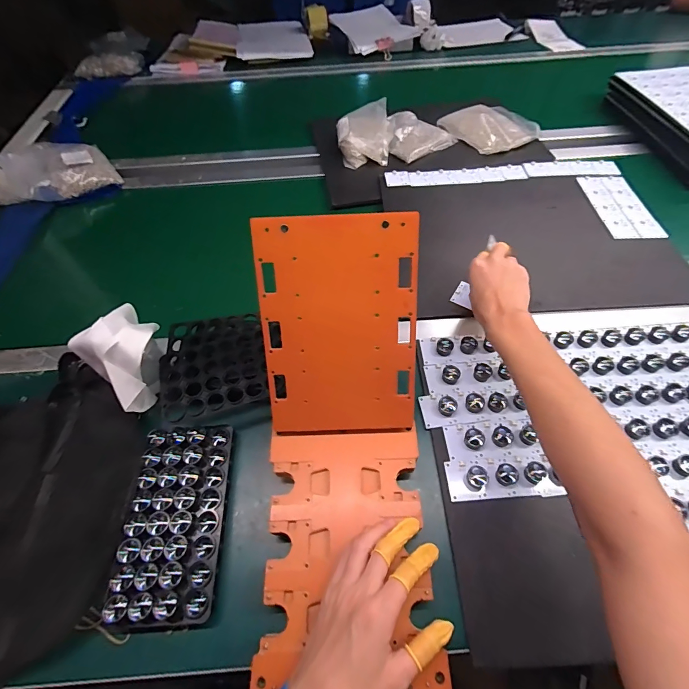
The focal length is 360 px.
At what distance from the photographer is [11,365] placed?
1.718 ft

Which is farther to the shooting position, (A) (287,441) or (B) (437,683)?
(A) (287,441)

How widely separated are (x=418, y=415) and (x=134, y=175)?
789 millimetres

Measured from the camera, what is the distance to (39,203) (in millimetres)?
720

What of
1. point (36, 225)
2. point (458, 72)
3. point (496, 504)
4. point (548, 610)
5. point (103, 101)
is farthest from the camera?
point (458, 72)

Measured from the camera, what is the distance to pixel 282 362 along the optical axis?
1.266 ft

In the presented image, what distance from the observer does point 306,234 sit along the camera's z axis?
13.60 inches

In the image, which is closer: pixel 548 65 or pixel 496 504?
pixel 496 504

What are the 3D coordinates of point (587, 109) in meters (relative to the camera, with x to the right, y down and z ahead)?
(0.758, -0.733, 1.119)

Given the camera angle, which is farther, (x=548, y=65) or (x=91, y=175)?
(x=548, y=65)

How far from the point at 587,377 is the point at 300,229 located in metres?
0.421

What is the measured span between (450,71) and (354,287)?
1.172 metres

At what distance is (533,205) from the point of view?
2.241ft

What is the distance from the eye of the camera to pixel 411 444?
415 mm

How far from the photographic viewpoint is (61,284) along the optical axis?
2.651ft

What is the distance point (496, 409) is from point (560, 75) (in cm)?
116.8

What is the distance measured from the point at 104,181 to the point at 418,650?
94.0cm

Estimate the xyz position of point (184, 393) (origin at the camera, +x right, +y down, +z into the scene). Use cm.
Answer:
(-19.4, 5.9, 43.6)

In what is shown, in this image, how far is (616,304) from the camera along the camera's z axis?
56.6 centimetres

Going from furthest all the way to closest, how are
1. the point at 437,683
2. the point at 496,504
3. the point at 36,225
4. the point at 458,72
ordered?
the point at 458,72 → the point at 36,225 → the point at 496,504 → the point at 437,683

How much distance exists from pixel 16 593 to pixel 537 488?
55.6 cm

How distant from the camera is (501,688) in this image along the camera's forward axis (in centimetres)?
70.9

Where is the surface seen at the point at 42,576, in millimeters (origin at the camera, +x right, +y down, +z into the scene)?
(-308, 237, 366)
